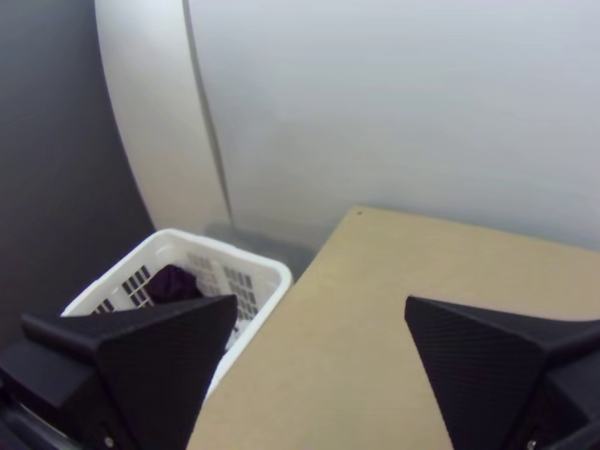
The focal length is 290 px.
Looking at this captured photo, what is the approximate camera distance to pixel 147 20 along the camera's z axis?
0.590 meters

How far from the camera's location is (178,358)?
0.067 m

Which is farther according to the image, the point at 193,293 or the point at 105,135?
the point at 105,135

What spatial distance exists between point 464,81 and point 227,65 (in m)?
0.496

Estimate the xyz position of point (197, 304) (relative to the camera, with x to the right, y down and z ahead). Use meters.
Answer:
(-0.031, 0.024, 0.080)

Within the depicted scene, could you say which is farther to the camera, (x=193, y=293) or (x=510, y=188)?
(x=193, y=293)

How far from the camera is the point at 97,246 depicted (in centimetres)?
93.7

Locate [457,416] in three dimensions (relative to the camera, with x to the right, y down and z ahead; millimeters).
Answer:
(46, 57, 62)

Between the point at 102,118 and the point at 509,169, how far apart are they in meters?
1.278

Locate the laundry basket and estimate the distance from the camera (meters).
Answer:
(273,276), 0.493 meters

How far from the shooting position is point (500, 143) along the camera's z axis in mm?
399

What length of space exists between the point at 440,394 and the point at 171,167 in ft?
3.138

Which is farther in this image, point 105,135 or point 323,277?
point 105,135

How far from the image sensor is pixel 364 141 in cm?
52.9

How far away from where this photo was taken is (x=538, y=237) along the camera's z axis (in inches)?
16.86

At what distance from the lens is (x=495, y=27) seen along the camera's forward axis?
0.962ft

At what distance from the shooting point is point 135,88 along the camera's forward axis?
765 millimetres

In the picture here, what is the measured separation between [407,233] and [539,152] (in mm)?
298
